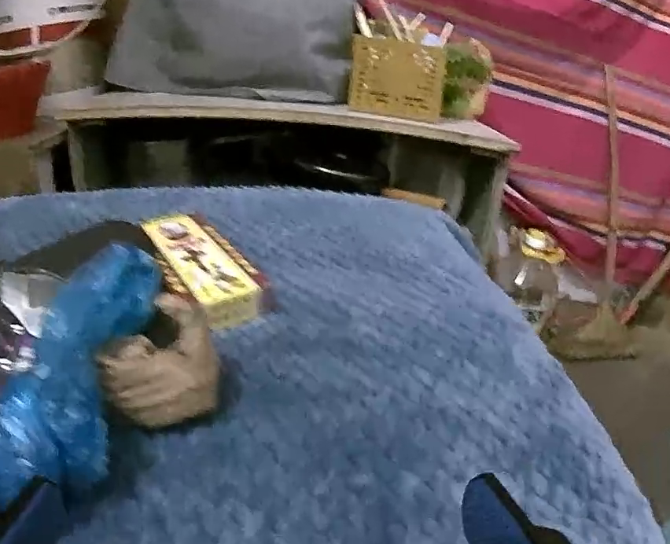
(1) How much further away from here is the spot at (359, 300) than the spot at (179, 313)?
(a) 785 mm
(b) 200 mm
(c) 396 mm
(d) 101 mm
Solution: d
